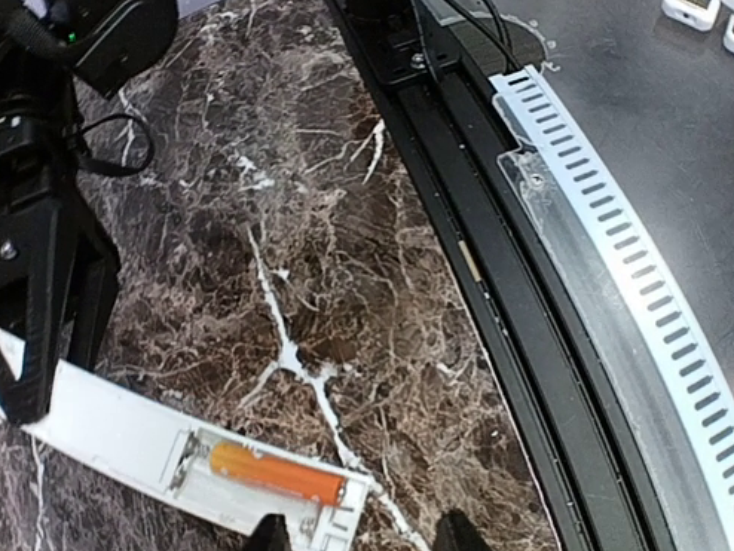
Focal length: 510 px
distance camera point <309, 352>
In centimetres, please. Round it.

The camera is 31 cm from point <309, 352>.

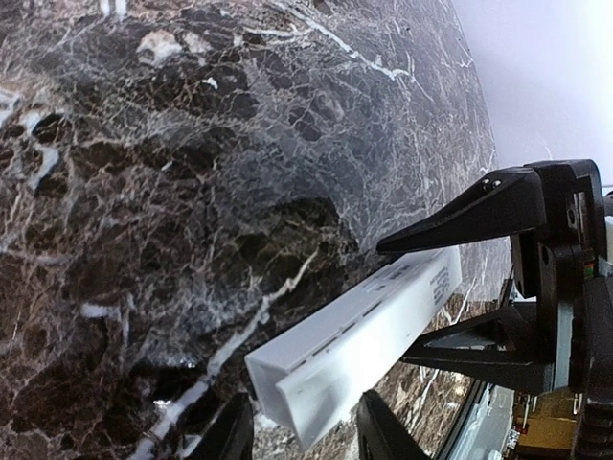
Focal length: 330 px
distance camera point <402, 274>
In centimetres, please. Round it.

The camera is 15 cm from point <402, 274>.

